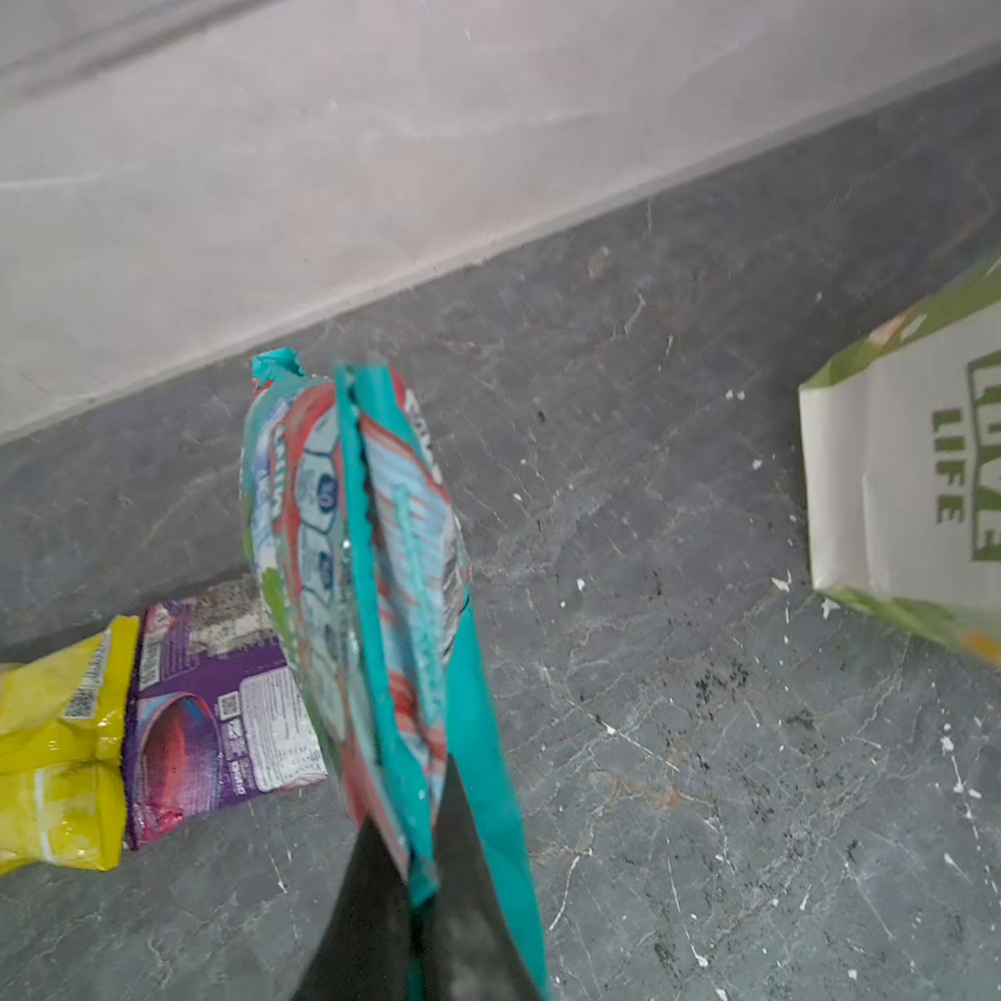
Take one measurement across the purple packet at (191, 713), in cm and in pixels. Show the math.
Actual size ≈ 13.1 cm
Edges: (151, 605), (226, 806)
Size in pixels = √((226 − 151)² + (806 − 605)²) = 215 px
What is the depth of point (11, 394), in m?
0.51
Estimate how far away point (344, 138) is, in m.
0.43
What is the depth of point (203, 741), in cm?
30.9
